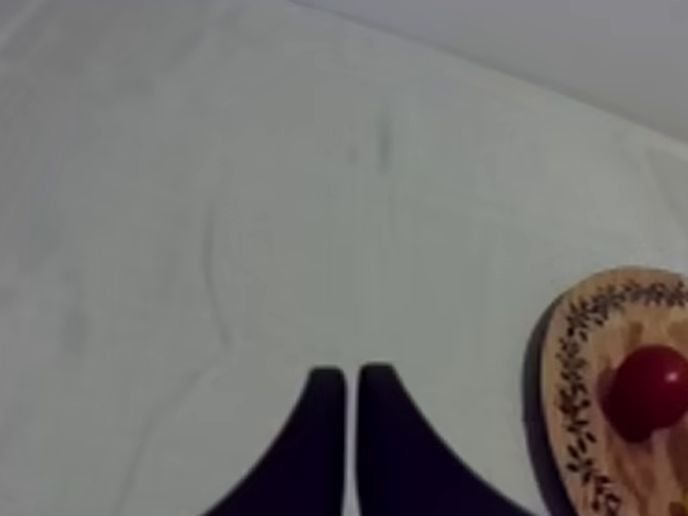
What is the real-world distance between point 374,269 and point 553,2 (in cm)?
38.4

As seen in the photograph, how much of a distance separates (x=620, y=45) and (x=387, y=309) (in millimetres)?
437

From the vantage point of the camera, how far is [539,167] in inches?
22.36

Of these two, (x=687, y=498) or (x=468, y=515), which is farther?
(x=687, y=498)

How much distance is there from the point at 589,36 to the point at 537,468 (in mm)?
475

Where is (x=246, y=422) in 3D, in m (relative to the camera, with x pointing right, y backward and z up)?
(-0.045, -0.324, -0.076)

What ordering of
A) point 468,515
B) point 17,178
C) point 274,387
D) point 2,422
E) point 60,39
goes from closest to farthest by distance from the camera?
point 468,515 → point 2,422 → point 274,387 → point 17,178 → point 60,39

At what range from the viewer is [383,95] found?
0.578 m

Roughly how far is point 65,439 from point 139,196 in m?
0.166

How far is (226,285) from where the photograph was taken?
381mm

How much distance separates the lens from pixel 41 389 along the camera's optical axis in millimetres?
306

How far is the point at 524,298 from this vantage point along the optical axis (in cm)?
44.0

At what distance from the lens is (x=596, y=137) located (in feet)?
2.113

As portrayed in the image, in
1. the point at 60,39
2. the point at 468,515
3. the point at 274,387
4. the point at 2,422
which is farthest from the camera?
the point at 60,39

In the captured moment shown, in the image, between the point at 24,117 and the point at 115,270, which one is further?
the point at 24,117

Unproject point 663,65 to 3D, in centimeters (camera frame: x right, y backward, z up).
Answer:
(32.9, -66.8, 19.7)

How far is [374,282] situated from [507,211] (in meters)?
0.144

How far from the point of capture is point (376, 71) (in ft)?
1.979

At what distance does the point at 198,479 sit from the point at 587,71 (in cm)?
57.3

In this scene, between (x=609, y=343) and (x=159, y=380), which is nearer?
(x=159, y=380)

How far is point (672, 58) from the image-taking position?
0.661 m

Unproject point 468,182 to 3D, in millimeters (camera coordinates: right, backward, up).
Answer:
(91, -519, 55)

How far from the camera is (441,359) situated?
0.386m
